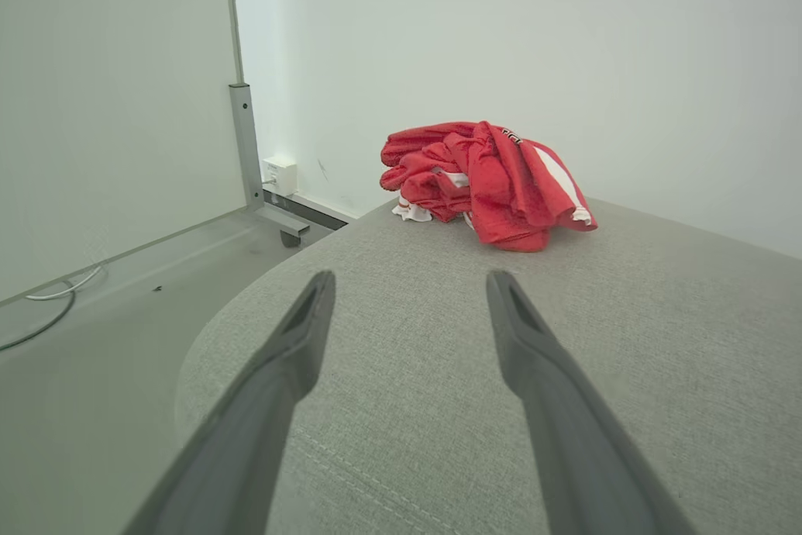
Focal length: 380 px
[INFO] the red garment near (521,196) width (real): 9.6 cm
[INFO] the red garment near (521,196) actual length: 26.7 cm
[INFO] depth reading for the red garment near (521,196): 33.0 cm
